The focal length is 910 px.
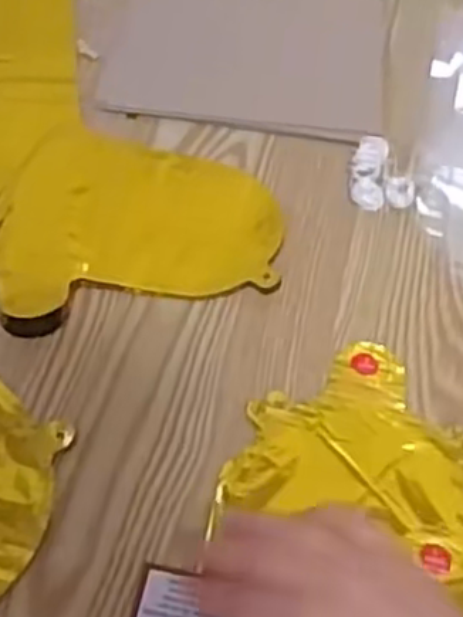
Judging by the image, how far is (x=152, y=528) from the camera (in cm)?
45.8

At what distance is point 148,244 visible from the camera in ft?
1.81

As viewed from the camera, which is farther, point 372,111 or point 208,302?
point 372,111

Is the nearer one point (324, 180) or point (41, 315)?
point (41, 315)

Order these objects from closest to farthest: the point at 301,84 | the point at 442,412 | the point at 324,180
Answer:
the point at 442,412 → the point at 324,180 → the point at 301,84

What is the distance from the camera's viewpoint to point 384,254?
1.850ft

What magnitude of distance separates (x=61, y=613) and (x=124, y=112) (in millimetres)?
336

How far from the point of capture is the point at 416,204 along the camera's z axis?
58.6cm

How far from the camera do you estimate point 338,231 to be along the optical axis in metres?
0.57

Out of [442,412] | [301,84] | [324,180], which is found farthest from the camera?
[301,84]

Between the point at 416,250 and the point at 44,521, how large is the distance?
273 millimetres

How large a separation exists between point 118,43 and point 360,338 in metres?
0.30

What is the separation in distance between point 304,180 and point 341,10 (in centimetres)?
18.5

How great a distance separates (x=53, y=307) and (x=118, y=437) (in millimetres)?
87

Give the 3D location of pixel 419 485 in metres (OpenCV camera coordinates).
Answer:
(0.095, 0.089, 0.472)

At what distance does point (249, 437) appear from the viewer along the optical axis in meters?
0.49

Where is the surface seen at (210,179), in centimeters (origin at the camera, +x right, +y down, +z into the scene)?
(-1.4, -8.5, 59.0)

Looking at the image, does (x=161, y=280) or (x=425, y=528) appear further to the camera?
(x=161, y=280)

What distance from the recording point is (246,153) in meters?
0.61

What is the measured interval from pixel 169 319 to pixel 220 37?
0.26 meters

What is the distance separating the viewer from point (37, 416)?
0.48 metres

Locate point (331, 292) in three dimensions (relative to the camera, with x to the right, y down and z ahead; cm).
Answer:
(6.0, -1.0, 54.6)

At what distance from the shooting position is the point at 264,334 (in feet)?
1.73
